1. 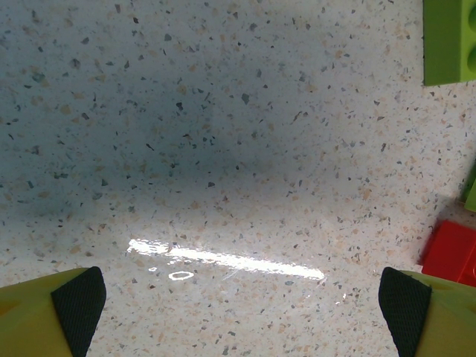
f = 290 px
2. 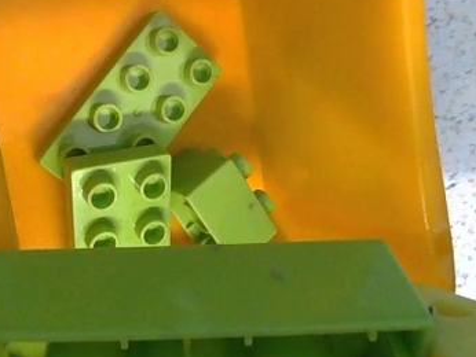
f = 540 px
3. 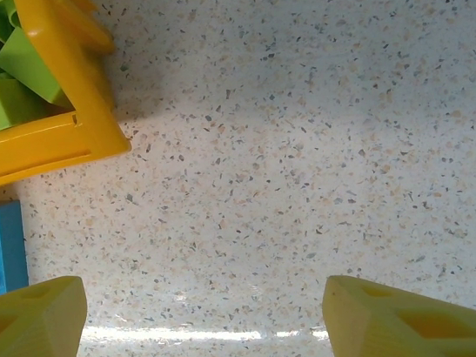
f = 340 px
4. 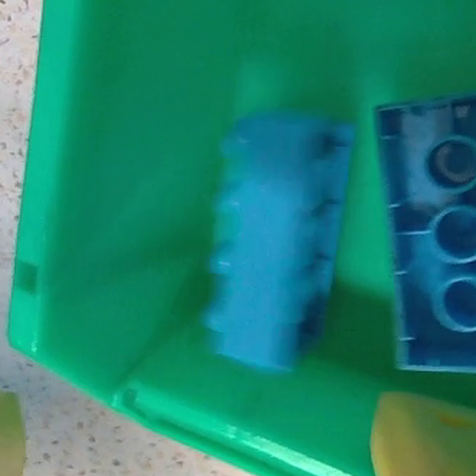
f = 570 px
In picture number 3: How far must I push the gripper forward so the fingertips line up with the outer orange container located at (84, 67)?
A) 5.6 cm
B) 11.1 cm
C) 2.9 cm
A
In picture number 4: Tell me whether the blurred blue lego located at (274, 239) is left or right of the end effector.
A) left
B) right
B
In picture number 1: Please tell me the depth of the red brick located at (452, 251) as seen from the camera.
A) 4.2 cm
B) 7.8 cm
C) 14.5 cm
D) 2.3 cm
C
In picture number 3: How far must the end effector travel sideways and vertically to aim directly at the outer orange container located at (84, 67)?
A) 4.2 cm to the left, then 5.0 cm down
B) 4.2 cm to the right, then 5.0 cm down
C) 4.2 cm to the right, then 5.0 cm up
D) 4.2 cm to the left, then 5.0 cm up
D
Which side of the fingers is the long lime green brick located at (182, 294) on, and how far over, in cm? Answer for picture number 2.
0.1 cm to the left.
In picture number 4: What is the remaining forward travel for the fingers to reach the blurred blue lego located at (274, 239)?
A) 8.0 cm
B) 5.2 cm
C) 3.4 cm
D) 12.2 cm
B
